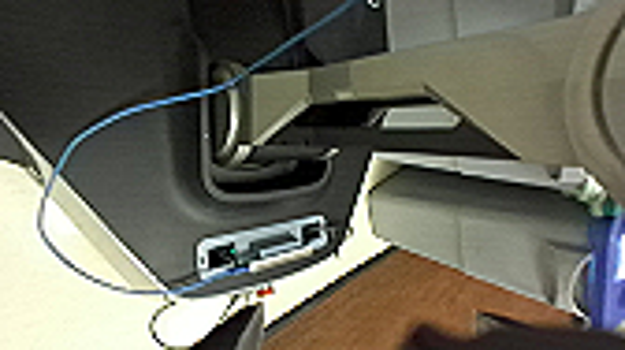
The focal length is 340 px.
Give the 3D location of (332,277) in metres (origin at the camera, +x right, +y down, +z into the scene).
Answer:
(0.070, 0.350, 1.155)

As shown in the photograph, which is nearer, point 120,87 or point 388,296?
point 120,87

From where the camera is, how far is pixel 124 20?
387 mm

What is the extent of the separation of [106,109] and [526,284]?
97.7 cm

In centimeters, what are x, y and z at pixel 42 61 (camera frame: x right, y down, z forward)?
(-27.6, -11.6, 34.5)

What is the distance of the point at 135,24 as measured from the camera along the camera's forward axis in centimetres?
39.3

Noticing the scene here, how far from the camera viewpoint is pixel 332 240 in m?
0.60

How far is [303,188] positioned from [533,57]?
1.218 ft

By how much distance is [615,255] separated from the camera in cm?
74.9

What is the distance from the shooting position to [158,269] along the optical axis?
0.41 meters

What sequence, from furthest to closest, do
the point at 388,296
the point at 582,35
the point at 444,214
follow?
1. the point at 388,296
2. the point at 444,214
3. the point at 582,35

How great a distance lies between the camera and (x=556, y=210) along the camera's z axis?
2.676 feet

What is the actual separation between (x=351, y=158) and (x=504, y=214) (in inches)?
19.53

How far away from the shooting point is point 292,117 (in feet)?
1.17

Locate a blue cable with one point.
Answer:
(120,117)

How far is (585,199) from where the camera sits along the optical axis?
693 mm

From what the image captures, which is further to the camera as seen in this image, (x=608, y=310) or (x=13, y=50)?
(x=608, y=310)

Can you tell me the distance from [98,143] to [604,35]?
1.401 feet
